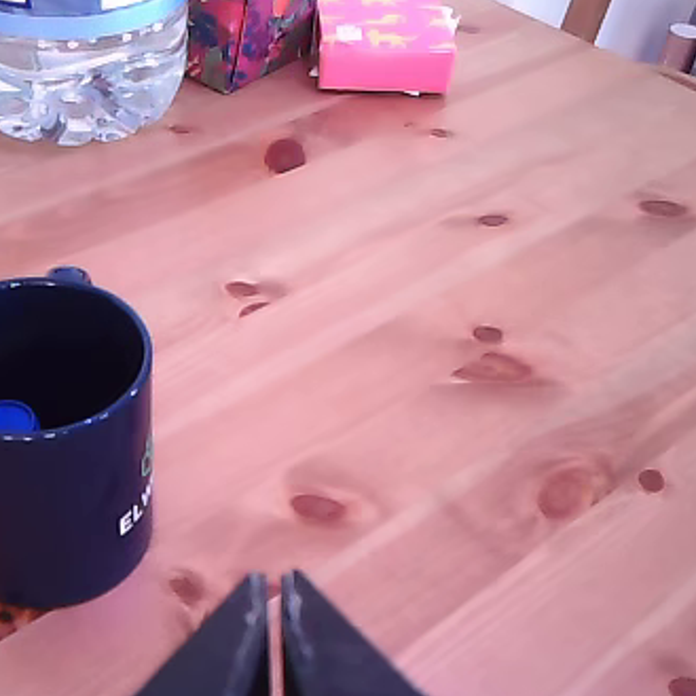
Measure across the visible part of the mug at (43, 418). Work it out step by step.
Physical span ≈ 12.0 cm
Opposite edges: (8, 281), (91, 598)
Span in pixels = √((91 - 8)² + (598 - 281)²) = 328 px
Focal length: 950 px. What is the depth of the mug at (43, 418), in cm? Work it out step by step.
Distance = focal length · physical span / span in pixels = 950 · 12.0 / 328 = 34.8 cm
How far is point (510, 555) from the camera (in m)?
0.378
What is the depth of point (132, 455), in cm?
31.0
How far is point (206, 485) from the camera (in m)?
0.401
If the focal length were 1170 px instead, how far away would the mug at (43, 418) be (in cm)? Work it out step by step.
Distance = focal length · physical span / span in pixels = 1170 · 12.0 / 328 = 42.8 cm
